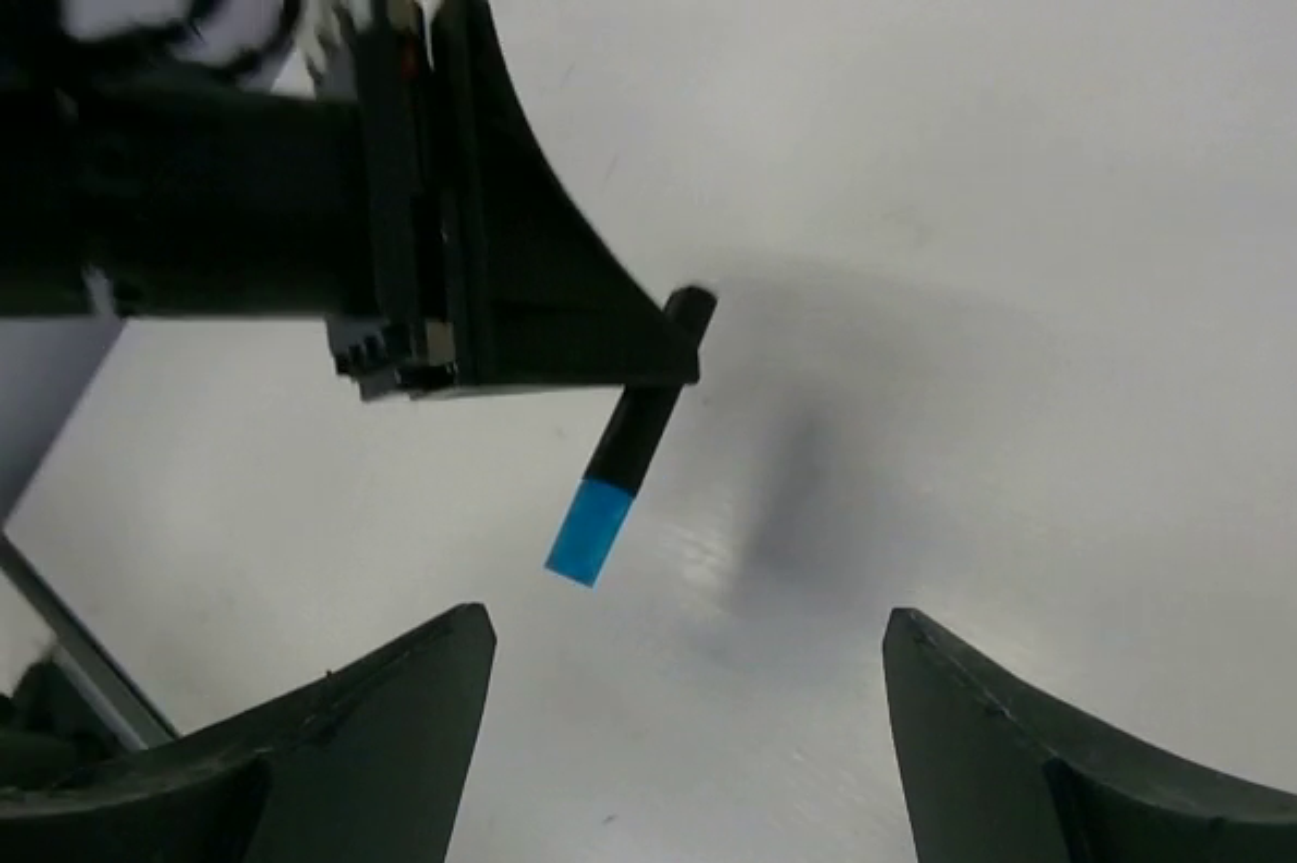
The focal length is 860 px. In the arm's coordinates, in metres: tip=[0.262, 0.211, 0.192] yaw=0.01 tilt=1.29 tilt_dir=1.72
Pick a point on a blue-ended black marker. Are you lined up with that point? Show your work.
Blue-ended black marker: at (617, 469)
Spot straight below the gripper: (926, 745)
Gap right in the picture ≈ -0.067 m
Gap up in the picture ≈ 0.078 m
Picture right, in the arm's axes = (cos(yaw), sin(yaw)) = (cos(0.01), sin(0.01)) = (1.000, 0.010)
Picture up, in the arm's axes = (-sin(yaw), cos(yaw)) = (-0.010, 1.000)
Move = gap right * picture right + gap up * picture up = -0.067 * (1.000, 0.010) + 0.078 * (-0.010, 1.000) = (-0.068, 0.077) m
Target = tip + move = (0.262, 0.211) + (-0.068, 0.077) = (0.194, 0.288) m
Distance to move = sqrt((-0.068)^2 + 0.077^2) = 0.103 m
Lined up (within 0.02 m)? 0.103 >= 0.02, so no
